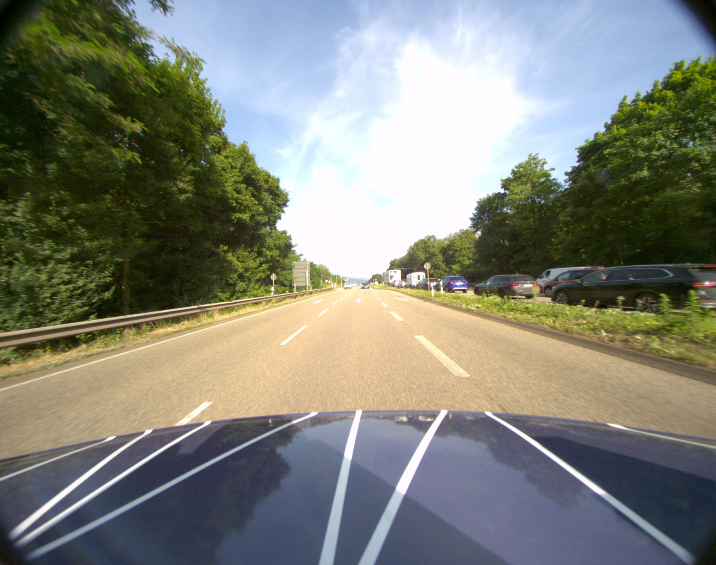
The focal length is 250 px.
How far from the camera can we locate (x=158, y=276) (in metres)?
17.6

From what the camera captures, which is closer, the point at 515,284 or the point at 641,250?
the point at 515,284

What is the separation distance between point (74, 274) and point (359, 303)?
1474 centimetres

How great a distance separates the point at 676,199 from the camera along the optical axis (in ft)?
49.2

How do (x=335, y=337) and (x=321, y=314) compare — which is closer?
(x=335, y=337)

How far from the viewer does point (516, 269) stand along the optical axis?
140 feet

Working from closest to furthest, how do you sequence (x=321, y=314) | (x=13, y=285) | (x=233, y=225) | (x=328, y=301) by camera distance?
(x=13, y=285) → (x=321, y=314) → (x=233, y=225) → (x=328, y=301)

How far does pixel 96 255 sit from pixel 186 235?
8168 millimetres

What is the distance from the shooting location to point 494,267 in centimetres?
4410

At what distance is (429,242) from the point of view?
77.6 meters

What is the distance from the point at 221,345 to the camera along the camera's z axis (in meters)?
7.16

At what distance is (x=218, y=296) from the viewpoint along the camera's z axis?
52.6 feet

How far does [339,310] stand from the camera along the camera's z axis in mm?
15347

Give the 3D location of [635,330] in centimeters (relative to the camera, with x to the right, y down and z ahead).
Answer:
(621, 101, 566)

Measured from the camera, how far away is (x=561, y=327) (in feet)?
23.1

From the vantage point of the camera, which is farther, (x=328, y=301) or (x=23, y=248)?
(x=328, y=301)

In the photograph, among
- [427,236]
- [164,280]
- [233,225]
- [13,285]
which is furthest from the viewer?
[427,236]

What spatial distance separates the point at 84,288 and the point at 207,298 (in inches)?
317

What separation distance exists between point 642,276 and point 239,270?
20725 millimetres

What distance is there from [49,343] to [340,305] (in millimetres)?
13767

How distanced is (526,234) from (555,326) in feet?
101

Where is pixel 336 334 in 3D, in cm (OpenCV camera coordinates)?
(-75, 163, 836)

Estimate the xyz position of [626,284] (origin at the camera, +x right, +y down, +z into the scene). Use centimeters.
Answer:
(809, -3, 763)
